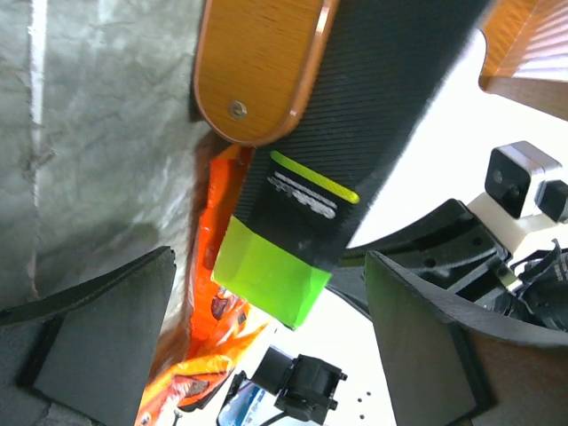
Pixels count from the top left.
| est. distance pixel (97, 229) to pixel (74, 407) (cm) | 6 |
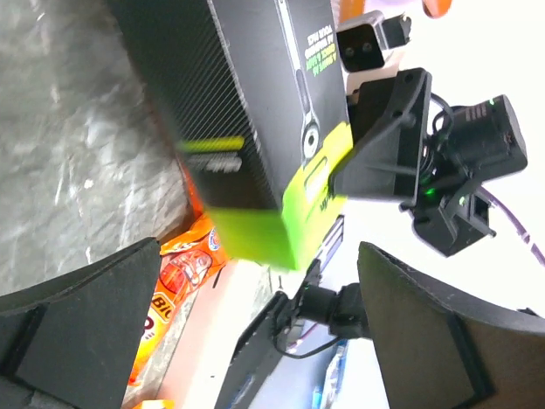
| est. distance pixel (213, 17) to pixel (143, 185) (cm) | 16 |
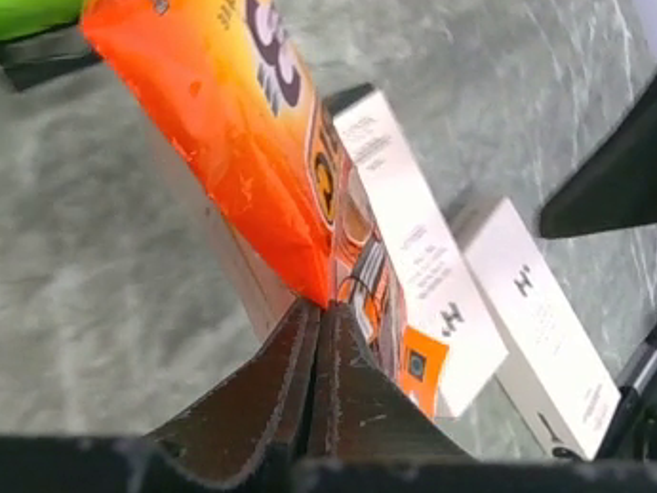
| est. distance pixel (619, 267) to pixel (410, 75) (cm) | 25 |
